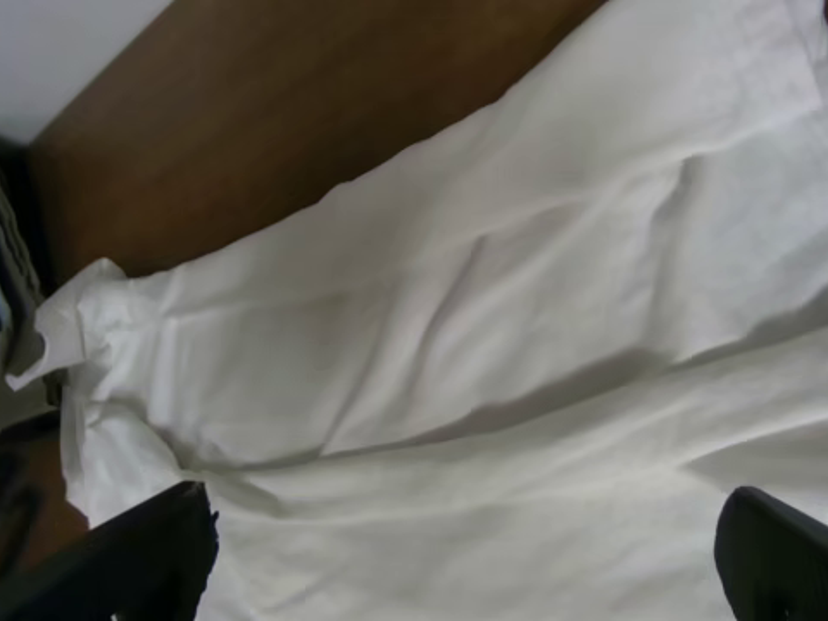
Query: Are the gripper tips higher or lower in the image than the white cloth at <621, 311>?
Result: Lower.
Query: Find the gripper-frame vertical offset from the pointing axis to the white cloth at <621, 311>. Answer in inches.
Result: 1.0 in down.
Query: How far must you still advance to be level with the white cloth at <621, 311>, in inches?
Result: 5.5 in.
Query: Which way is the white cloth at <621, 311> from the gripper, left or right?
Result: Right.
